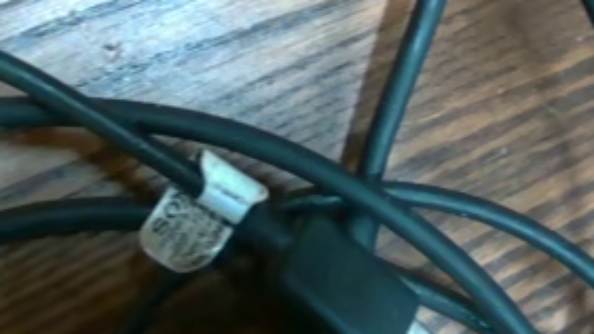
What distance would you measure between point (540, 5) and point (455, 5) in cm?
1.6

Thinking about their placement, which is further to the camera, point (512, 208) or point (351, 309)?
point (512, 208)

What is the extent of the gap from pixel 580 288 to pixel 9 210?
0.303 feet

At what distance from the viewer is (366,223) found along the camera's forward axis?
3.86 inches

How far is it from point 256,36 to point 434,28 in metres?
0.03

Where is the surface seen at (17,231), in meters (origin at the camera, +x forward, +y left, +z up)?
(0.094, 0.039, -0.009)

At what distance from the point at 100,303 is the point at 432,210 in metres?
0.05

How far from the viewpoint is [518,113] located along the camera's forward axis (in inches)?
4.57

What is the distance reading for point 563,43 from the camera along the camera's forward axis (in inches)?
4.67

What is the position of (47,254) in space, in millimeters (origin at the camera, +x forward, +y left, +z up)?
(98, 36, -12)

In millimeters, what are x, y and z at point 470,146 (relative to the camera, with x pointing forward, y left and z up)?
(114, -29, 3)

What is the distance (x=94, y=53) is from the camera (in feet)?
0.33

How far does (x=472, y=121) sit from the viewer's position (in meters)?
0.11

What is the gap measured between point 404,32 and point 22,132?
60mm

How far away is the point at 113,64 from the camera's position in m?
0.10

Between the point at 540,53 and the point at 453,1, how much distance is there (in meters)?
0.02

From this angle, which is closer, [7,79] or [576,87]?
[7,79]

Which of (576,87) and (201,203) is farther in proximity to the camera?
(576,87)

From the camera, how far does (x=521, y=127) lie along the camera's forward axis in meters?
0.12

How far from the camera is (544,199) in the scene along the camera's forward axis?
0.12 meters

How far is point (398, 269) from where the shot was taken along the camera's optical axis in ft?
0.36
